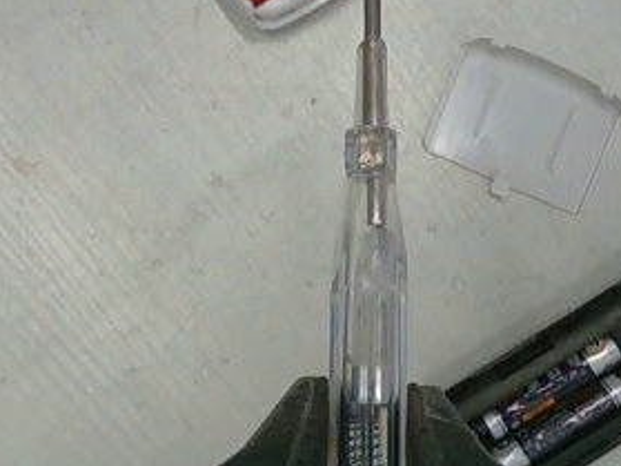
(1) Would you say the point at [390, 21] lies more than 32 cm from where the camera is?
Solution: no
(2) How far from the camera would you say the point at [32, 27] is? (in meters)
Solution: 0.242
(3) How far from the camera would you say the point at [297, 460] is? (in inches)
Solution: 4.0
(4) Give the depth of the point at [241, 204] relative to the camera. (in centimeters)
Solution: 24.3
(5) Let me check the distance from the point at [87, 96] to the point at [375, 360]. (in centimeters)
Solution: 13.8
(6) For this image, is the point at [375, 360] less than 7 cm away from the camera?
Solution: no
